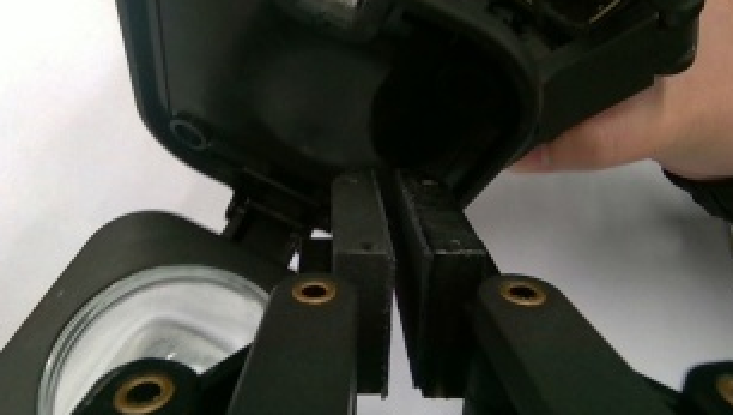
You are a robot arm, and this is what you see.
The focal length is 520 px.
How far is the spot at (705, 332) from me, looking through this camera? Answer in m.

About 0.27 meters

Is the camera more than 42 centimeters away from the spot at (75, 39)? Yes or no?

No

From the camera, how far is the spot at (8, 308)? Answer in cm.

About 18 centimeters

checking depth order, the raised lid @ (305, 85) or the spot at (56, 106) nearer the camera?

The raised lid @ (305, 85)

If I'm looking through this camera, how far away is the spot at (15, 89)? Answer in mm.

About 227 millimeters

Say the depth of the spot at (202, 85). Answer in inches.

About 4 inches

